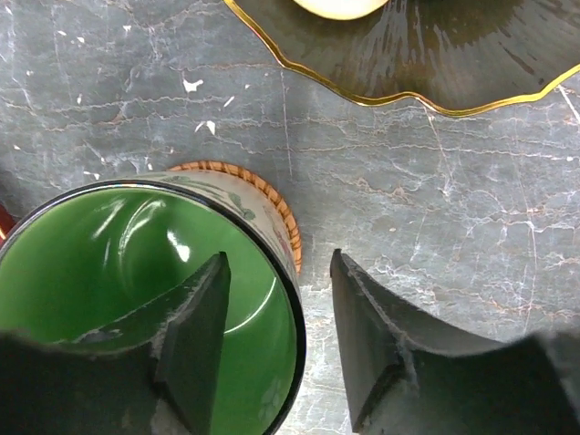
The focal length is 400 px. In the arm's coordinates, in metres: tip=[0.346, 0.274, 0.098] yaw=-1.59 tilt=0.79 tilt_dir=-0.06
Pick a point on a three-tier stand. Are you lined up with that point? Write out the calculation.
Three-tier stand: at (447, 61)
Where the gripper would land if lowered vertically: (280, 261)
Error right in the image ≈ 0.084 m
Error up in the image ≈ 0.089 m
Image right, in the arm's axes = (cos(yaw), sin(yaw)) = (cos(-1.59), sin(-1.59)) = (-0.019, -1.000)
Image up, in the arm's axes = (-sin(yaw), cos(yaw)) = (1.000, -0.019)
Move = error right · image right + error up · image up = 0.084 · (-0.019, -1.000) + 0.089 · (1.000, -0.019) = (0.087, -0.086) m
Goal = tip + move = (0.346, 0.274) + (0.087, -0.086) = (0.433, 0.188) m
Distance to move = √(0.087² + (-0.086)²) = 0.122 m
Lined up (within 0.02 m)? 0.122 ≥ 0.02, so no
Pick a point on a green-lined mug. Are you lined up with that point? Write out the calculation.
Green-lined mug: at (128, 271)
Where the gripper would land if lowered vertically: (280, 261)
Error right in the image ≈ -0.071 m
Error up in the image ≈ -0.011 m
Image right, in the arm's axes = (cos(yaw), sin(yaw)) = (cos(-1.59), sin(-1.59)) = (-0.019, -1.000)
Image up, in the arm's axes = (-sin(yaw), cos(yaw)) = (1.000, -0.019)
Move = error right · image right + error up · image up = -0.071 · (-0.019, -1.000) + (-0.011) · (1.000, -0.019) = (-0.010, 0.071) m
Goal = tip + move = (0.346, 0.274) + (-0.010, 0.071) = (0.336, 0.345) m
Distance to move = √((-0.010)² + 0.071²) = 0.072 m
Lined up (within 0.02 m)? 0.072 ≥ 0.02, so no
